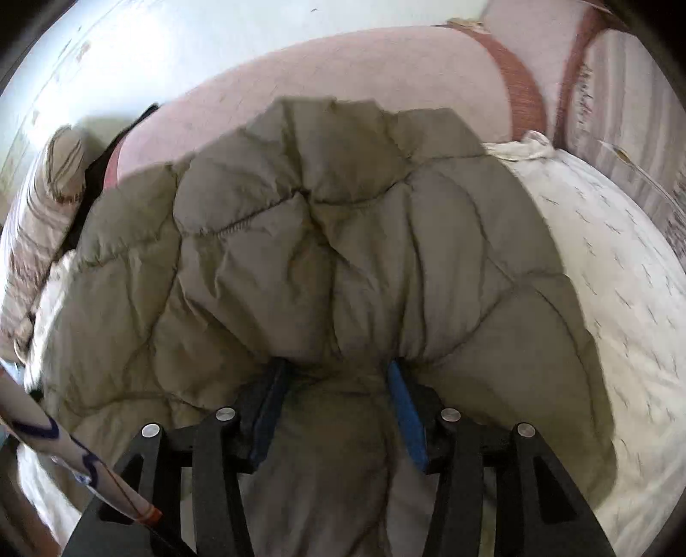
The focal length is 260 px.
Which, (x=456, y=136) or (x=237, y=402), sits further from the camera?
(x=456, y=136)

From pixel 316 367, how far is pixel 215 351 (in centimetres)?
4.8

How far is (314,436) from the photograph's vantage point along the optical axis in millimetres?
98

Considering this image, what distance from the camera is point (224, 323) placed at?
11.5cm

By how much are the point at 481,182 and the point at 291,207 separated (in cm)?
11.4

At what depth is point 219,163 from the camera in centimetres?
14.6

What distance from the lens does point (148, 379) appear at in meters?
0.104

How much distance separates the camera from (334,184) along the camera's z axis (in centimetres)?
13.8

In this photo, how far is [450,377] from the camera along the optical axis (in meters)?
0.110

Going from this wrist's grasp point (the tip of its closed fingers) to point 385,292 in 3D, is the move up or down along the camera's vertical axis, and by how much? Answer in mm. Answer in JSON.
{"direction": "up", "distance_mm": 37}

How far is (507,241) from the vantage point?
4.65 inches

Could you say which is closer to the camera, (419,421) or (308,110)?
(419,421)

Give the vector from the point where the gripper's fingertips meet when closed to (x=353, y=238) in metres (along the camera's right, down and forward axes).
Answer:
(0.006, -0.065, 0.002)

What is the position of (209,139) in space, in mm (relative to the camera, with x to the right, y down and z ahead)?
(-180, -215, 288)

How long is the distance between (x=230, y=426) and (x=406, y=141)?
189 mm

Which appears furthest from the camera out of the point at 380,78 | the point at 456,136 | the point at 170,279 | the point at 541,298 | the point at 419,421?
the point at 380,78

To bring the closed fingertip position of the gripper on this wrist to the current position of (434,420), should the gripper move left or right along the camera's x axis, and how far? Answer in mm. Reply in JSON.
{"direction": "right", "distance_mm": 30}

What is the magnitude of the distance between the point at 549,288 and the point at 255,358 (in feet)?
0.492

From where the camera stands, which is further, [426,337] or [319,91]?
[319,91]

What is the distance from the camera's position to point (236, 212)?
13.4 cm

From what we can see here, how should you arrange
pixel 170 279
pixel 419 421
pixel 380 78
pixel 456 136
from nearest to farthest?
pixel 419 421 → pixel 170 279 → pixel 456 136 → pixel 380 78

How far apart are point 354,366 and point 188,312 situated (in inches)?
3.44

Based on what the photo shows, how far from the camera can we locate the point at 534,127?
0.277 meters

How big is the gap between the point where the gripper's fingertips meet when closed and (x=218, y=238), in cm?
9.6

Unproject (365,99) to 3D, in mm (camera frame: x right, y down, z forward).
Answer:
(36, -255, 274)

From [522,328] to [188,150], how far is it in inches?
16.54

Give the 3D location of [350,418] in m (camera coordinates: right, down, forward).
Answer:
(0.005, 0.054, 0.105)
